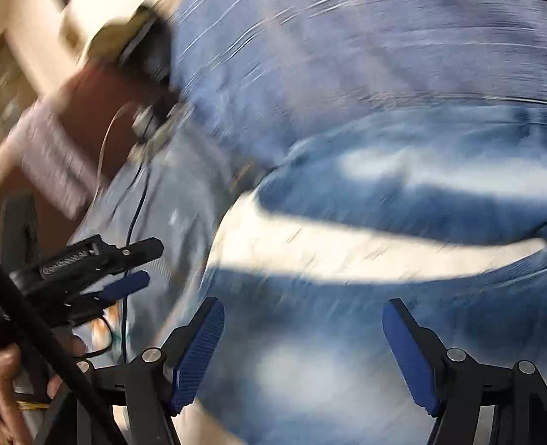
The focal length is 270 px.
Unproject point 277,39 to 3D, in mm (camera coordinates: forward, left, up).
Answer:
(339, 1, 279)

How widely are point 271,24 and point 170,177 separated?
33.5 cm

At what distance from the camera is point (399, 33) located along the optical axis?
0.774ft

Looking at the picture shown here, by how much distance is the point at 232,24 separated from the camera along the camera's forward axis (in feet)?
1.217

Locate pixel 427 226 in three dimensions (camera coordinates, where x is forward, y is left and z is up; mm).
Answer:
(227, -147, -3)

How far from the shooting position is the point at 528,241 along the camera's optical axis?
0.156m

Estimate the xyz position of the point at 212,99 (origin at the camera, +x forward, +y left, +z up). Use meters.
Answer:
(0.479, 0.124, 0.241)

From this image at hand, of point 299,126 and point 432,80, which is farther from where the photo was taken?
point 299,126

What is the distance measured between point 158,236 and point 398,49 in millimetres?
466

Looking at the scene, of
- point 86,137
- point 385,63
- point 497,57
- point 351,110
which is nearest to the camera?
point 497,57

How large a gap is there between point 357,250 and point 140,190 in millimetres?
445

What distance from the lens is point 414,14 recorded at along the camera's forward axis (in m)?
0.211

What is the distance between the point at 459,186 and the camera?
0.223 m

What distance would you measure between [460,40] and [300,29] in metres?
0.218

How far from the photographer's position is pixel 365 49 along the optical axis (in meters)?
0.274

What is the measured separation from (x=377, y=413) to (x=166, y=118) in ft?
2.265

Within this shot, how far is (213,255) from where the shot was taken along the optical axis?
16.28 inches

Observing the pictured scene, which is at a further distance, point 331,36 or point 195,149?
point 195,149

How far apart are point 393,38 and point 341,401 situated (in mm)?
386

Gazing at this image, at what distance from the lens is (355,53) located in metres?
0.285

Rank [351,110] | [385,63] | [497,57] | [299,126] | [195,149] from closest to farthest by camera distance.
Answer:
[497,57] → [385,63] → [351,110] → [299,126] → [195,149]

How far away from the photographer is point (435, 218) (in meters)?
0.224

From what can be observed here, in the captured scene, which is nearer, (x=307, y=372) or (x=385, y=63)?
(x=307, y=372)
